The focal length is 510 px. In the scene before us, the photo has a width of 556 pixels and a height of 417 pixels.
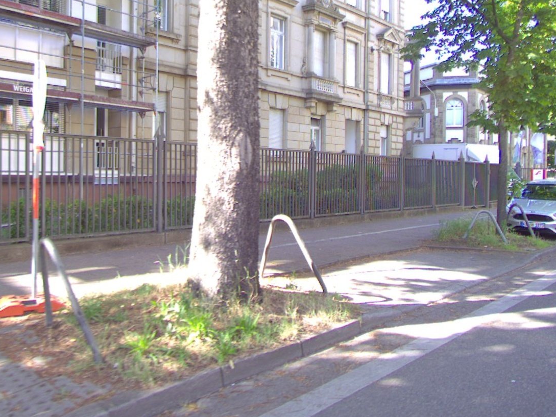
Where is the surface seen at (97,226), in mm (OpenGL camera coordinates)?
(-3365, -341, -9111)

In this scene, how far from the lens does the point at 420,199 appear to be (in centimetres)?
1878

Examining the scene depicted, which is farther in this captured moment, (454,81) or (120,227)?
(454,81)

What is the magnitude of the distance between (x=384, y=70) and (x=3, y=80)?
68.8ft

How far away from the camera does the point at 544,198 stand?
14549mm

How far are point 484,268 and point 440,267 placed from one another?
0.84 m

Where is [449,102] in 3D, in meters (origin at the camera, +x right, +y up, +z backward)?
(12.53, 7.67, -39.62)

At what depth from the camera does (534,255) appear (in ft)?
34.7

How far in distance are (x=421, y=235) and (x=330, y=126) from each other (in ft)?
41.7

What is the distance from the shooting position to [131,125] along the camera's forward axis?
1573 cm

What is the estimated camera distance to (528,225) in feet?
46.3

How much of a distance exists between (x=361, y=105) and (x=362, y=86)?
960 millimetres

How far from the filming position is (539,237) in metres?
12.4

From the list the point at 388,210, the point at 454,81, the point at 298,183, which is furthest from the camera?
the point at 454,81

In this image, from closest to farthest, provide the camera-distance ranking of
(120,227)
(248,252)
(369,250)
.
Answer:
(248,252), (369,250), (120,227)

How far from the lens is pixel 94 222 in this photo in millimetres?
8956

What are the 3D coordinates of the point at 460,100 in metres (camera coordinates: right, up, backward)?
(13.37, 7.85, -39.74)

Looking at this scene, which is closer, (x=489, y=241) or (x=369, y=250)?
(x=369, y=250)

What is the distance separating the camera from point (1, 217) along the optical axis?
7321 mm

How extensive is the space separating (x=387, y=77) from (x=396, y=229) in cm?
1745

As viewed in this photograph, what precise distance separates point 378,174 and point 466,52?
5238 millimetres

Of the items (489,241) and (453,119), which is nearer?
(489,241)

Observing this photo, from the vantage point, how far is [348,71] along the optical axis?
2597 cm
